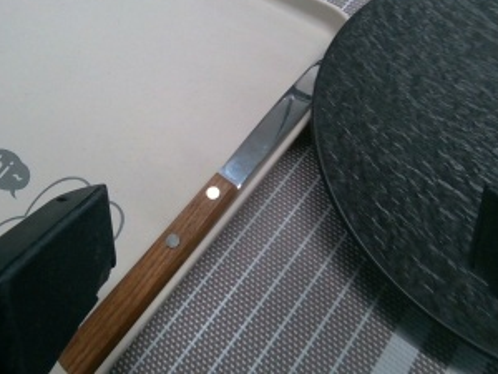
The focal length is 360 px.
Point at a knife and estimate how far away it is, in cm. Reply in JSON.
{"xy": [117, 313], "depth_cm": 14.2}
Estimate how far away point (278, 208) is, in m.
0.173
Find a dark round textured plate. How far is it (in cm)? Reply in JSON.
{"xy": [460, 98], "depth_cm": 18.0}
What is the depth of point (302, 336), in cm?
14.9
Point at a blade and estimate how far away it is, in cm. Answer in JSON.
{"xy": [266, 137], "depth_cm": 17.8}
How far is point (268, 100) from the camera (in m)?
0.197
